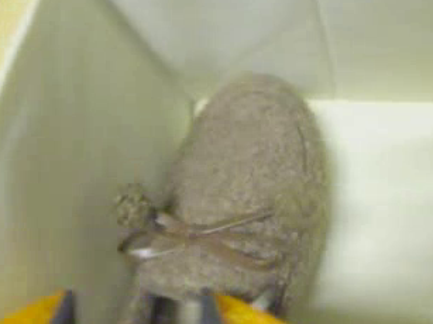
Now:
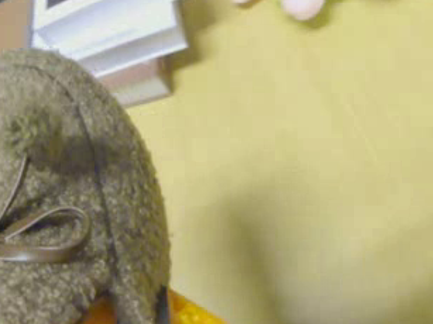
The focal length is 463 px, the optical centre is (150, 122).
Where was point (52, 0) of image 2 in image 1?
out of view
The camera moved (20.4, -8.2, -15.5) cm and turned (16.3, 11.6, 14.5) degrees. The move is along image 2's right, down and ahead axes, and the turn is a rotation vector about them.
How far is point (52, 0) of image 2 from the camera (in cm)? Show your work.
In image 1: out of view, so can't triangulate
Depth by eye ≈ 47.2 cm
